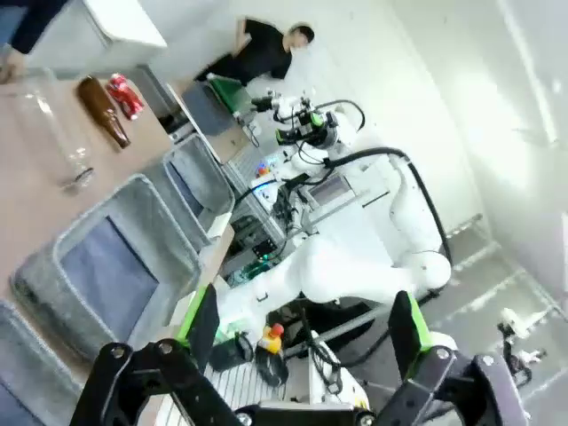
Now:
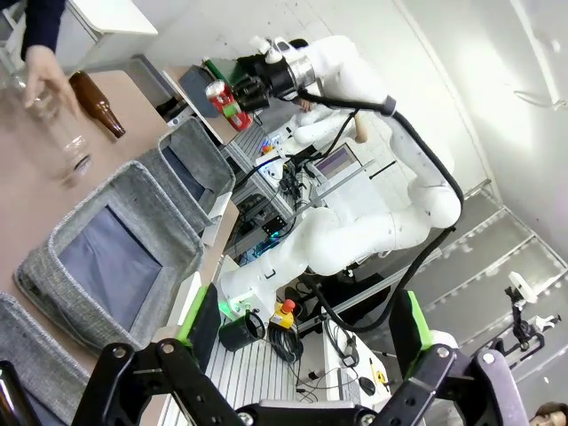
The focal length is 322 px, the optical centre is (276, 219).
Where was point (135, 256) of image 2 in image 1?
[132, 270]
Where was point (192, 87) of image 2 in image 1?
[194, 103]
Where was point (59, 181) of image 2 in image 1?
[62, 187]
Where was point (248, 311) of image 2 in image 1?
[237, 333]
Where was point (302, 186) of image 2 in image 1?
[294, 211]
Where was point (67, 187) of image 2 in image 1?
[70, 195]
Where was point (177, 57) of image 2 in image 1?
[181, 71]
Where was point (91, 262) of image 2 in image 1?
[89, 272]
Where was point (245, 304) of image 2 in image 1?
[234, 327]
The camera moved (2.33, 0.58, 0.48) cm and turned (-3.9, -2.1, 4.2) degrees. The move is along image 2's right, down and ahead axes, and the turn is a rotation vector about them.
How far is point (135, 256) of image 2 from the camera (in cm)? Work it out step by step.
In image 1: (132, 270)
Lens distortion: too large to triangulate
Estimated depth ~ 52.4 cm
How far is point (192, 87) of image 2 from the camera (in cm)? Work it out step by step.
In image 1: (194, 103)
Lens distortion: too large to triangulate
Estimated depth ~ 136.5 cm
